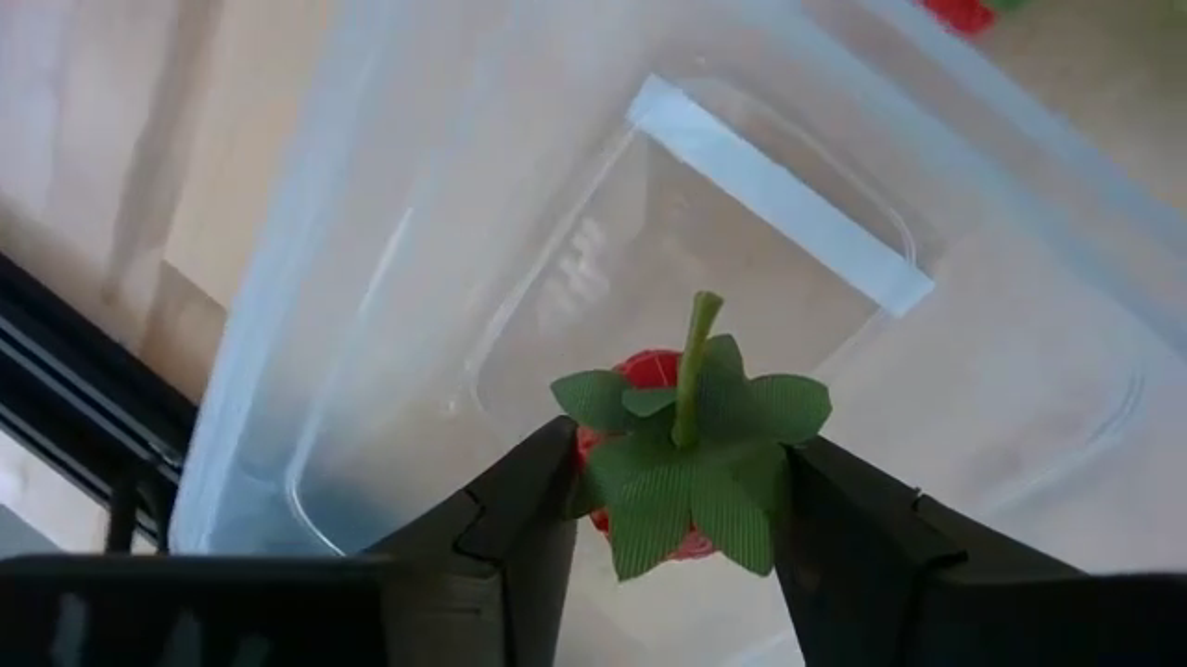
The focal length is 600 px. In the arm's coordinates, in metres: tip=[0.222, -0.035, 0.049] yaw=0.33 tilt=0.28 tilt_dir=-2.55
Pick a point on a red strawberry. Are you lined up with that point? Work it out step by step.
Red strawberry: at (672, 464)
Going straight down, the gripper lands at: (654, 444)
Gap right in the picture ≈ 0.006 m
Gap up in the picture ≈ 0.011 m, ignoring height (the point only appears below the landing spot because of the viewpoint)
Picture right, in the arm's axes = (cos(yaw), sin(yaw)) = (cos(0.33), sin(0.33)) = (0.946, 0.324)
Picture up, in the arm's axes = (-sin(yaw), cos(yaw)) = (-0.324, 0.946)
Move = gap right * picture right + gap up * picture up = 0.006 * (0.946, 0.324) + 0.011 * (-0.324, 0.946) = (0.002, 0.012) m
Target = tip + move = (0.222, -0.035) + (0.002, 0.012) = (0.224, -0.023) m
Distance to move = sqrt(0.002^2 + 0.012^2) = 0.012 m
Lined up (within 0.02 m)? 0.012 < 0.02, so yes
